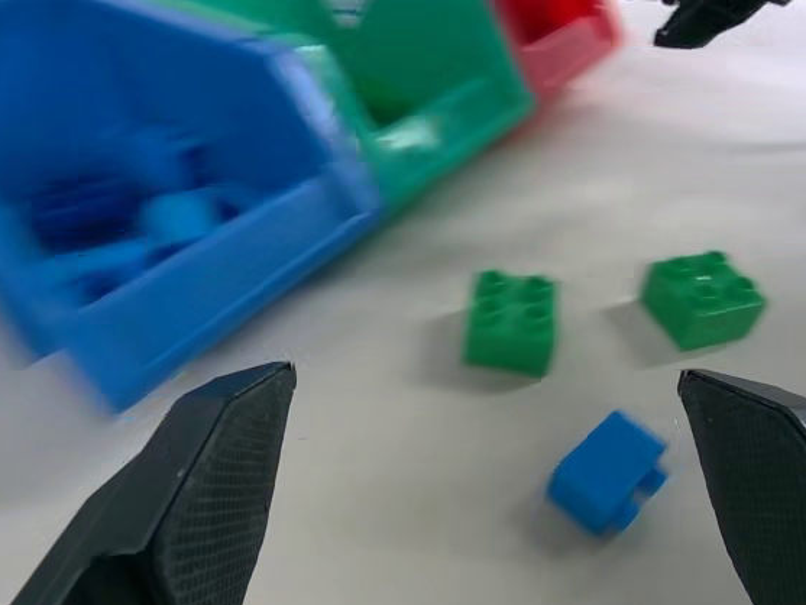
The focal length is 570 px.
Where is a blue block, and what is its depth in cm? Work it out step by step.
Position in the image: (607, 472)
Edges: (573, 518), (646, 430)
Apparent size = sqrt((646 - 573)^2 + (518 - 430)^2) = 114 px
Actual size: about 3.5 cm
Distance = focal length * actual size / apparent size = 570 * 3.5 / 114 = 17.5 cm
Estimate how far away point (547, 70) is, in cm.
31.2
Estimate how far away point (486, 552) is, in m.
0.162
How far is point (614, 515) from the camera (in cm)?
16.0
